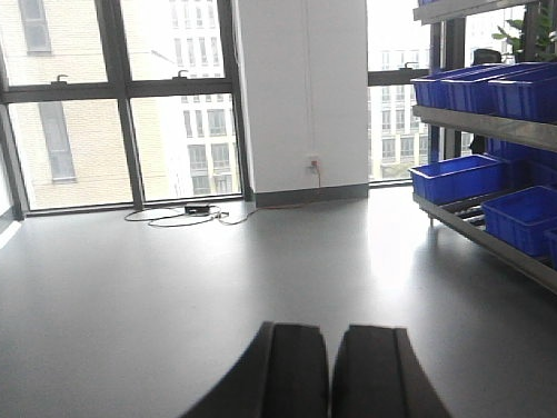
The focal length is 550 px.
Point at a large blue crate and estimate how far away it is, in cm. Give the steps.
Position in the image: (466, 177)
Opposite edges: (413, 189), (504, 167)
Apparent span = sqrt((504 - 413)^2 + (189 - 167)^2) = 94 px
Physical span: about 49.1 cm
Depth = focal length * physical span / apparent span = 550 * 49.1 / 94 = 287.3 cm
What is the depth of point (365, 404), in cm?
8.9
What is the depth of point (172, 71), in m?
3.706
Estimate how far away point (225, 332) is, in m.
2.063
